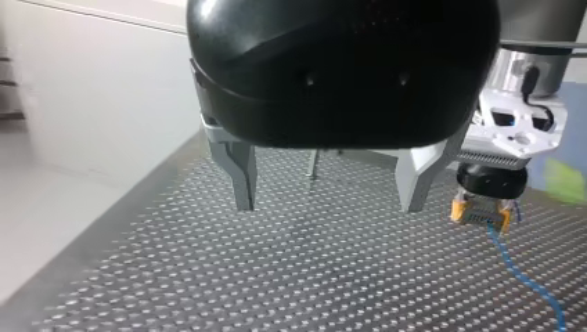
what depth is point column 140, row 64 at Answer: 1459 millimetres
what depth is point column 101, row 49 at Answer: 1460 millimetres
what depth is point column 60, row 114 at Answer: 1649 millimetres
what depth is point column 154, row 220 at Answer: 598 millimetres
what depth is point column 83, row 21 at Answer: 1420 millimetres
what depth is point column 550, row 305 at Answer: 560 millimetres
